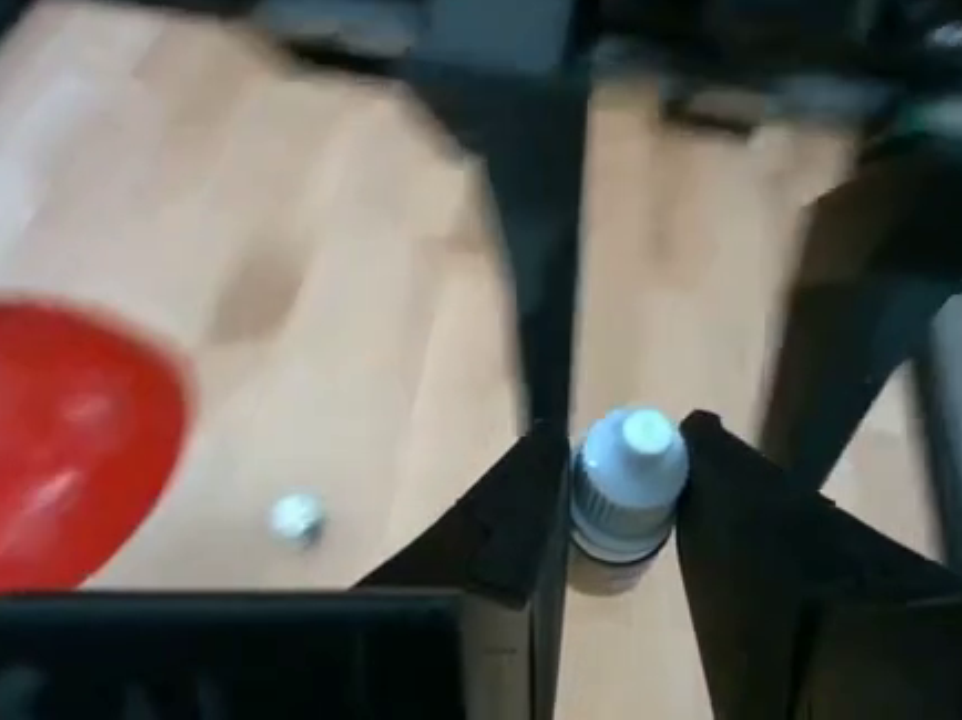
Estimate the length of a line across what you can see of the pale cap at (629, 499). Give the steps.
Actual size ~ 2.2 cm
Edge pixels: (629, 408), (629, 563)
Size in pixels = 563 - 408 = 155 px
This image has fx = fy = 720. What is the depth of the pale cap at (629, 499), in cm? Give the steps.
Depth = focal length * actual size / size in pixels = 720 * 2.2 / 155 = 10.2 cm
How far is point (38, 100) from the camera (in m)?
0.541
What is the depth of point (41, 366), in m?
0.223
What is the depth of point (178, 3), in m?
0.613
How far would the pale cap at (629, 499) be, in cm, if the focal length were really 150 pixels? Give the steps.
Depth = focal length * actual size / size in pixels = 150 * 2.2 / 155 = 2.1 cm
